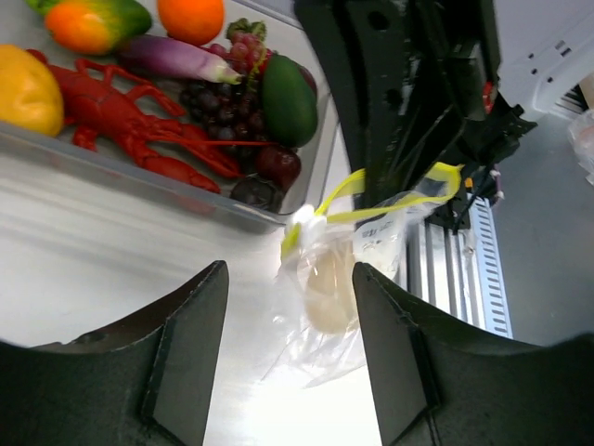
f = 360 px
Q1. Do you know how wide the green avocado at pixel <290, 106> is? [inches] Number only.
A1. 2.2

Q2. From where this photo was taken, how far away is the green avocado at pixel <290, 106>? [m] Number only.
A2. 0.381

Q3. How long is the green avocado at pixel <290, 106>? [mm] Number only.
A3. 97

